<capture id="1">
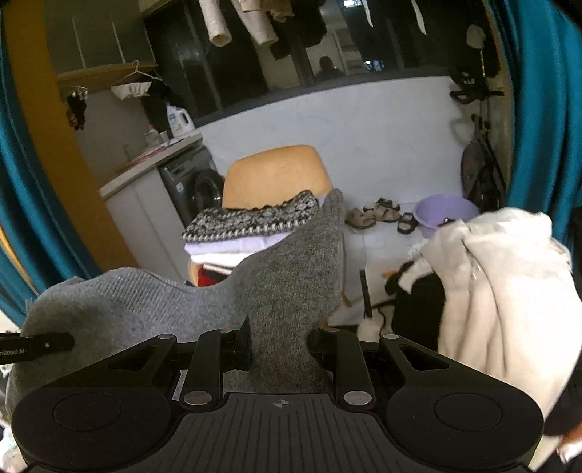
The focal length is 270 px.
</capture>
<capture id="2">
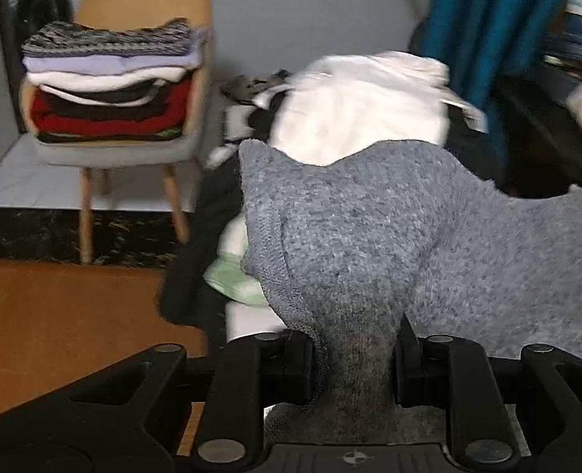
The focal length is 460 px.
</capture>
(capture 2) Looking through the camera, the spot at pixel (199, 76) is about 1.1 m away.
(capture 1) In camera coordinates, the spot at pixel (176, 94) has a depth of 1.7 m.
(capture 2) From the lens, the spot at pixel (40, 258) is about 1.4 m away.
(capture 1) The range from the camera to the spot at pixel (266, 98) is 1.7 m.
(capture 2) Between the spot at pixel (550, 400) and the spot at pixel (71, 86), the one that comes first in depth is the spot at pixel (550, 400).
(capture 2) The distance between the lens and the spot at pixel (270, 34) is 2.3 m.
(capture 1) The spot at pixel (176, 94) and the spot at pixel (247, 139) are 0.7 m apart.
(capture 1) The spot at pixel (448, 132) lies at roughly 1.5 m from the camera.
